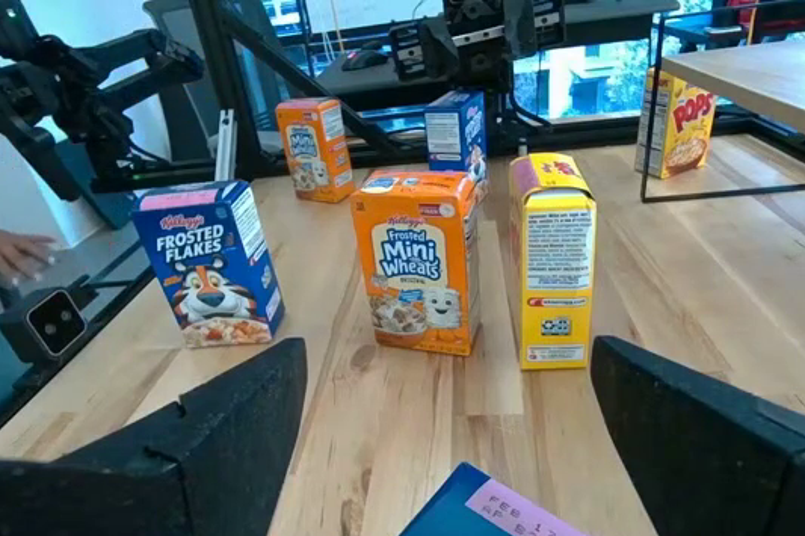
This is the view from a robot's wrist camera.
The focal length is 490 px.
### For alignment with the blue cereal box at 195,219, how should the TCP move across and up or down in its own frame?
0.158 meters left, then 0.029 meters down

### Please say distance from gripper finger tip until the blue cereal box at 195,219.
0.283 meters

